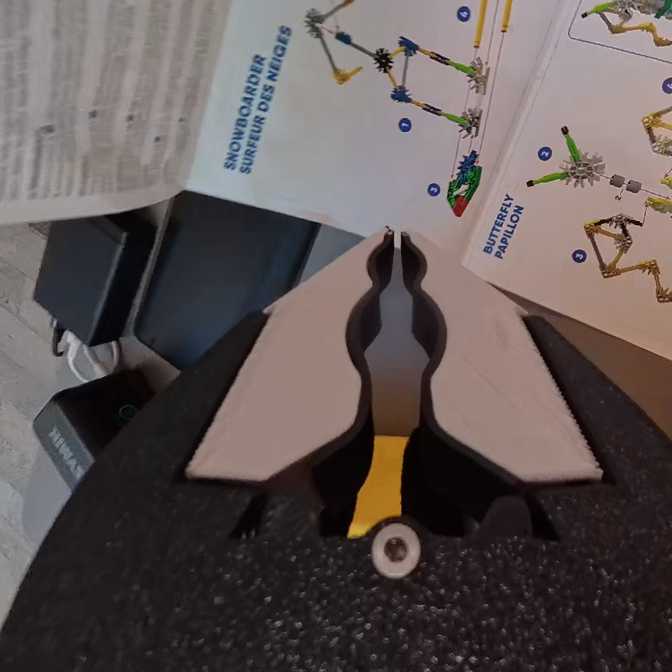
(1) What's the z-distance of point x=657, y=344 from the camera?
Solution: I'd estimate 19.1 centimetres.
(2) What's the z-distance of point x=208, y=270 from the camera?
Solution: I'd estimate 31.8 centimetres.
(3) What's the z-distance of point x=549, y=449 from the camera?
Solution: I'd estimate 6.7 centimetres.
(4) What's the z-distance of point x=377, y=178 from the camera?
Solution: I'd estimate 21.2 centimetres.
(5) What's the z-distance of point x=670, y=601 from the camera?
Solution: I'd estimate 5.0 centimetres.
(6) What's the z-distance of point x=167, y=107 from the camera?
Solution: I'd estimate 15.1 centimetres.
